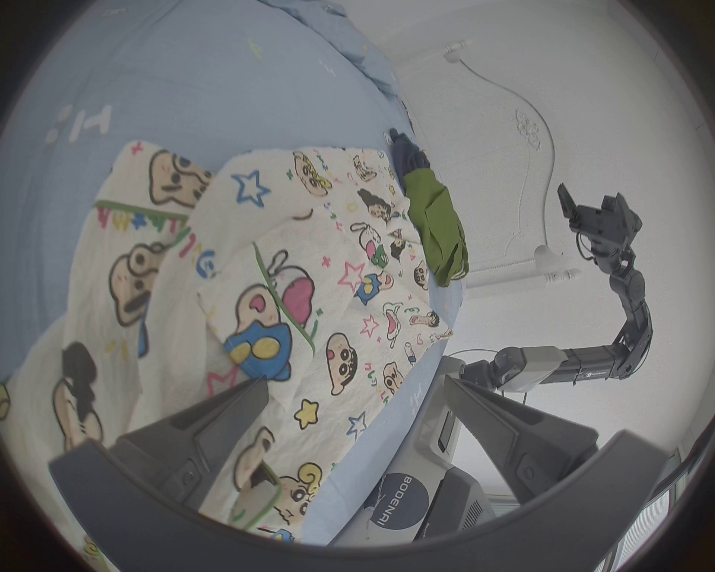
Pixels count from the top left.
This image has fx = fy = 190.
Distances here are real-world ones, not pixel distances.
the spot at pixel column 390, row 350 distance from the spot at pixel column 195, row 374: 0.197 metres
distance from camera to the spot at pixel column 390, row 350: 0.226 metres
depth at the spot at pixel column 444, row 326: 0.325 metres
